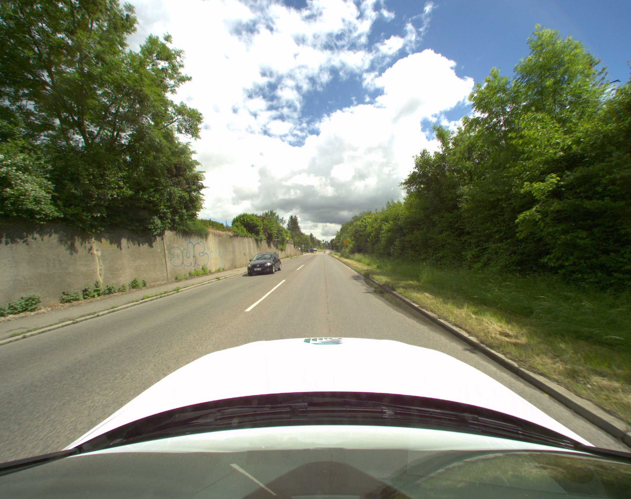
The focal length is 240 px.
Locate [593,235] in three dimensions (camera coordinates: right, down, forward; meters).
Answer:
(6.56, -0.31, 5.66)

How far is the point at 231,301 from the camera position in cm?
739

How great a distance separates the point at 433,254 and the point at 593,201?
9665 millimetres

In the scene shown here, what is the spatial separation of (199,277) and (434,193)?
1476 centimetres

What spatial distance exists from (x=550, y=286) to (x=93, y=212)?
50.1 ft

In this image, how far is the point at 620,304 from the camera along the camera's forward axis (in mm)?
4468

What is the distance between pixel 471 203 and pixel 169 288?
13478 millimetres

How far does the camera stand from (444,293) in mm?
7586

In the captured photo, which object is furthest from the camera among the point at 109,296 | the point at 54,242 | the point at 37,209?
the point at 109,296

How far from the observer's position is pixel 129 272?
1042 cm

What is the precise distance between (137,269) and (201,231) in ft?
20.8

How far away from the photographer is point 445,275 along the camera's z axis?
370 inches

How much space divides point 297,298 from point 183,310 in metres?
3.17

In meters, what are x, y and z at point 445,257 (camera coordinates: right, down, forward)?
(6.72, 0.49, 12.61)

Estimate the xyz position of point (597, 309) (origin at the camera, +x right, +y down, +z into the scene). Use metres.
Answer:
(5.12, 1.12, 4.36)

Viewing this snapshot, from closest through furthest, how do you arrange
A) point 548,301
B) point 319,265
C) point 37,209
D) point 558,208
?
1. point 548,301
2. point 558,208
3. point 37,209
4. point 319,265

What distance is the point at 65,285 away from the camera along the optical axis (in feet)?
25.6

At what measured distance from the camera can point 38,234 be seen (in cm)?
721

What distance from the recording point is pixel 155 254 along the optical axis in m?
12.1

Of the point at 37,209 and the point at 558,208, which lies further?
the point at 37,209

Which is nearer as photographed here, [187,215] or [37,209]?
[37,209]

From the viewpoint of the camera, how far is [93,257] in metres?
8.84
